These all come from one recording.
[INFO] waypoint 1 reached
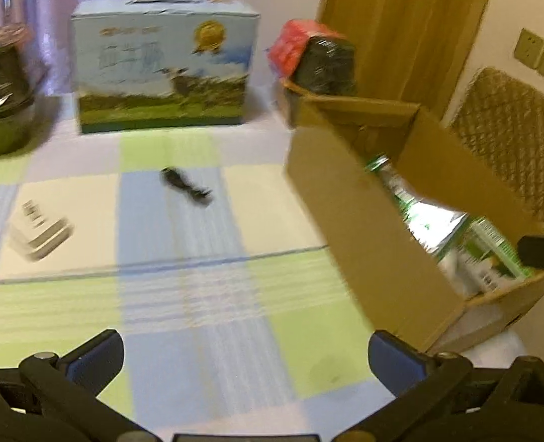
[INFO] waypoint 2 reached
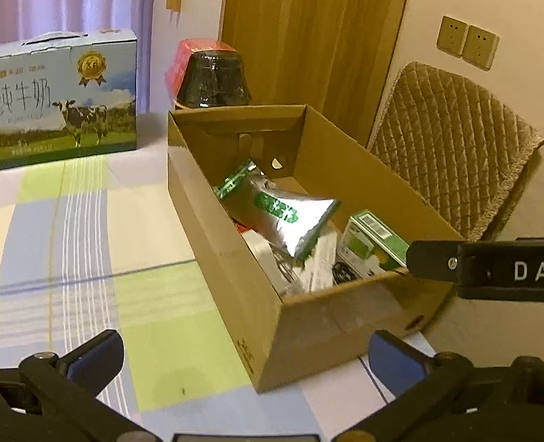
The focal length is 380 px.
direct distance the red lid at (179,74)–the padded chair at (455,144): 59.9 cm
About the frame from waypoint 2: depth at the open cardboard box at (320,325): 27.7 cm
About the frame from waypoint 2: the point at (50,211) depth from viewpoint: 46.6 cm
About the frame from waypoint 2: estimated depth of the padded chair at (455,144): 76.5 cm
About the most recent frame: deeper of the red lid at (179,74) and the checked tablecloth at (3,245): the red lid
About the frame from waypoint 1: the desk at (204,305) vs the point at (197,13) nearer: the desk at (204,305)
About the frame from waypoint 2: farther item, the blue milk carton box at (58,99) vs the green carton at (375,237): the blue milk carton box
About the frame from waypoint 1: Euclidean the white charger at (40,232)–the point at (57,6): 122.9 cm
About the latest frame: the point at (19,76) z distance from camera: 44.8 cm
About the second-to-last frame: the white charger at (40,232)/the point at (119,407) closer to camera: the point at (119,407)
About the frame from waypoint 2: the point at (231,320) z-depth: 34.8 cm
